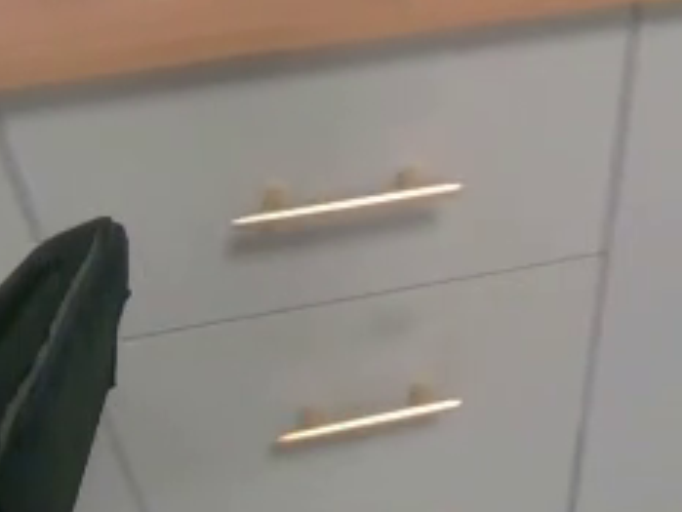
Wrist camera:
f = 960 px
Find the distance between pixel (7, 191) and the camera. Roughly 61.1 centimetres.
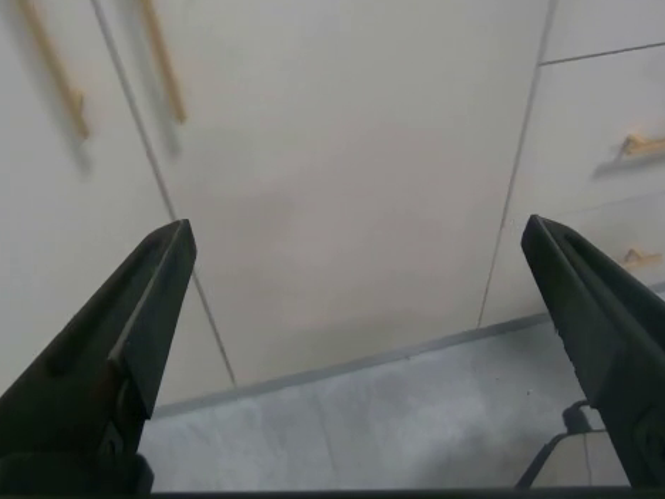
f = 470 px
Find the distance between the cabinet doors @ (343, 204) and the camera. Roughly 54.0 centimetres.
